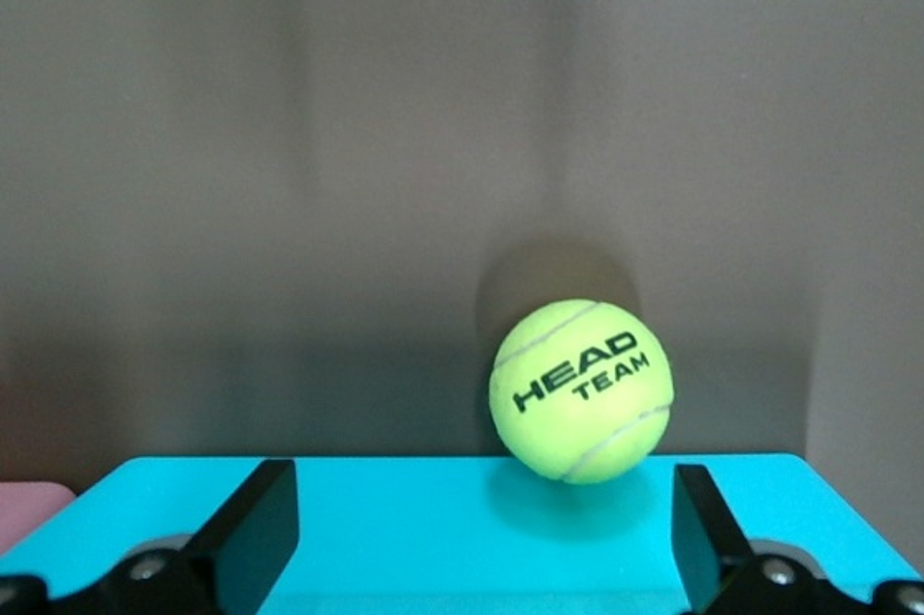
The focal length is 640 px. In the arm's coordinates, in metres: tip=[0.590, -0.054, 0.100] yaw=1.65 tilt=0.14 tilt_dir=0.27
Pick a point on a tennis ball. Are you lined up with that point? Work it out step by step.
Tennis ball: pixel (582, 379)
Spot straight below the gripper: (495, 369)
Offset right in the picture ≈ 0.028 m
Offset up in the picture ≈ 0.005 m
Picture right, in the arm's axes = (cos(yaw), sin(yaw)) = (cos(1.65), sin(1.65)) = (-0.079, 0.997)
Picture up, in the arm's axes = (-sin(yaw), cos(yaw)) = (-0.997, -0.079)
Move = offset right · picture right + offset up · picture up = 0.028 · (-0.079, 0.997) + 0.005 · (-0.997, -0.079) = (-0.007, 0.028) m
Goal = tip + move = (0.590, -0.054) + (-0.007, 0.028) = (0.583, -0.026) m
Distance to move = √((-0.007)² + 0.028²) = 0.029 m
Lined up (within 0.02 m)? 0.029 ≥ 0.02, so no
